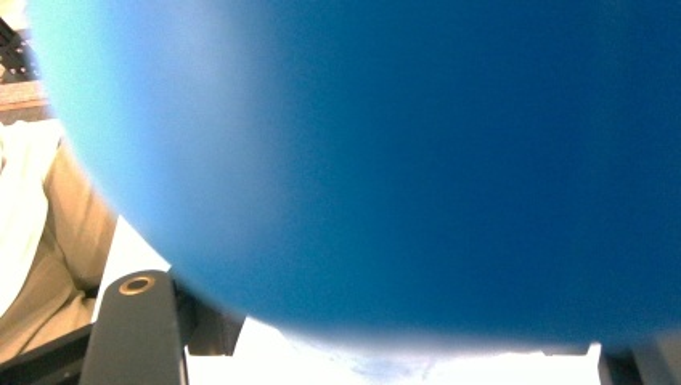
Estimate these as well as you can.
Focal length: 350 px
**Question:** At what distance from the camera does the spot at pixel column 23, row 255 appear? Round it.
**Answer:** Roughly 29 cm.

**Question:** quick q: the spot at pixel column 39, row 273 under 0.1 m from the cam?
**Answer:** No.

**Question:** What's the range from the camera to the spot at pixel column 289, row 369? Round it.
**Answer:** I'd estimate 15 cm.

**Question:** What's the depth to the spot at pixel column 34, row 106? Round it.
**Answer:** Close to 125 cm.

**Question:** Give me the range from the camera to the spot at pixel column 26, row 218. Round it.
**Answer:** 30 cm or so.

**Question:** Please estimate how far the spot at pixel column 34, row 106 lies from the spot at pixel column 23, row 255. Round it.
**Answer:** The distance is about 132 cm.

